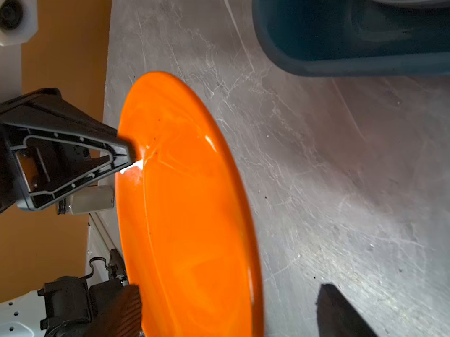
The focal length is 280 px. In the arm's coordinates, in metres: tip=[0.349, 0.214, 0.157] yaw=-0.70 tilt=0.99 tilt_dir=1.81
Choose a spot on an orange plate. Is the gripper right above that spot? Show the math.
Orange plate: pixel (191, 256)
Spot straight below the gripper: (395, 226)
Gap right in the picture: about -0.068 m
Gap up in the picture: about -0.010 m
Picture right, in the arm's axes = (cos(yaw), sin(yaw)) = (cos(-0.70), sin(-0.70)) = (0.765, -0.644)
Picture up, in the arm's axes = (-sin(yaw), cos(yaw)) = (0.644, 0.765)
Move = gap right * picture right + gap up * picture up = -0.068 * (0.765, -0.644) + (-0.010) * (0.644, 0.765) = (-0.058, 0.036) m
Target = tip + move = (0.349, 0.214) + (-0.058, 0.036) = (0.291, 0.250) m
Distance to move = sqrt((-0.058)^2 + 0.036^2) = 0.068 m
Lined up (within 0.02 m)? 0.068 >= 0.02, so no
